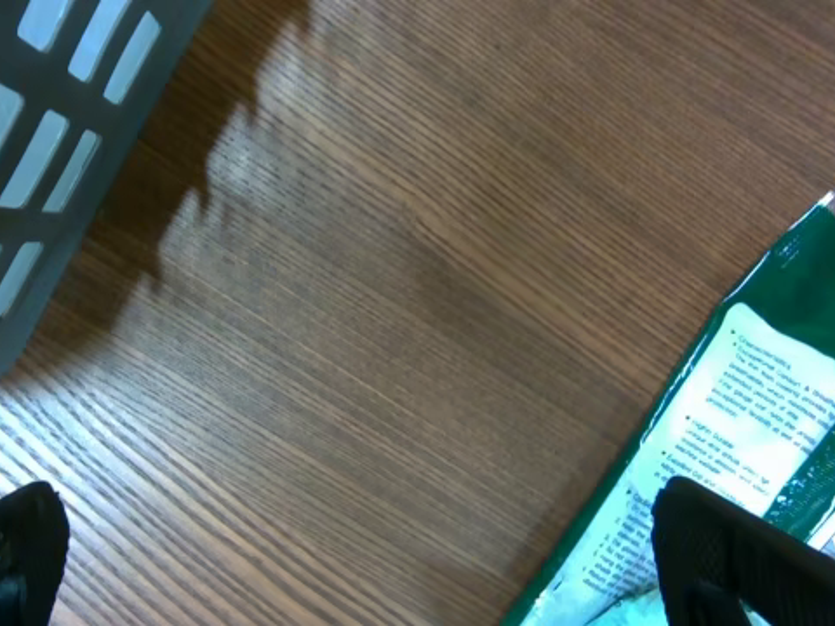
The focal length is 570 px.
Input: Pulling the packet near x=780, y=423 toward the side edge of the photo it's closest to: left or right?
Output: Right
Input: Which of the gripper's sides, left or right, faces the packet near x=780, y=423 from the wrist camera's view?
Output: Right
